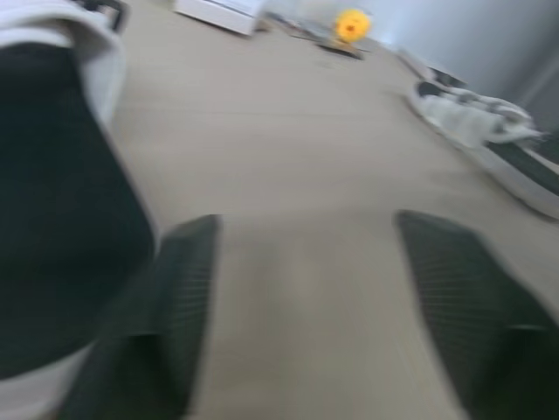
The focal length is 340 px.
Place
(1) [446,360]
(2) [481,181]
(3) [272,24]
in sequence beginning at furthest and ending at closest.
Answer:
1. (3) [272,24]
2. (2) [481,181]
3. (1) [446,360]

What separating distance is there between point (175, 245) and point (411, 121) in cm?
43.7

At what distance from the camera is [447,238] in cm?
7.6

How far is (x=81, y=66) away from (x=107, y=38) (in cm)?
2.0

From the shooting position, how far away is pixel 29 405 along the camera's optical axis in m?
0.091

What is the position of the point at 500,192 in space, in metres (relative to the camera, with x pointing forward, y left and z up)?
(0.363, -0.233, 0.018)

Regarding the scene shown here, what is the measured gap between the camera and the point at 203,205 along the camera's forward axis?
0.581 feet

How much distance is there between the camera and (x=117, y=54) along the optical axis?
149 mm

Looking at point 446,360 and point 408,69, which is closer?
point 446,360

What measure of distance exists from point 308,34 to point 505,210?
0.442 metres

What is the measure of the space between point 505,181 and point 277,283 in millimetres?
330

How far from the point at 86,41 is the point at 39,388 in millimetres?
137

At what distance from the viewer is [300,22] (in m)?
0.626

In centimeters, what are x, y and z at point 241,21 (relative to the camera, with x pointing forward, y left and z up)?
(42.7, 5.1, 23.4)

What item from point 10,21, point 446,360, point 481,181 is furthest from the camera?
point 481,181

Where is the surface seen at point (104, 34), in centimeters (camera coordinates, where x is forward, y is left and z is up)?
(14.5, 7.6, 7.4)

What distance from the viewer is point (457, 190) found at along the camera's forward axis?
1.058ft

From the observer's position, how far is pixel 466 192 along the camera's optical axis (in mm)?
328

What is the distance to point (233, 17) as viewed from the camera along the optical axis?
0.422 meters

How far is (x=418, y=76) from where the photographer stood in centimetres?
69.2

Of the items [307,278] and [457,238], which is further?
[307,278]

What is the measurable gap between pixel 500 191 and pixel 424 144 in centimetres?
9.4

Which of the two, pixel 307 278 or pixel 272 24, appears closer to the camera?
pixel 307 278
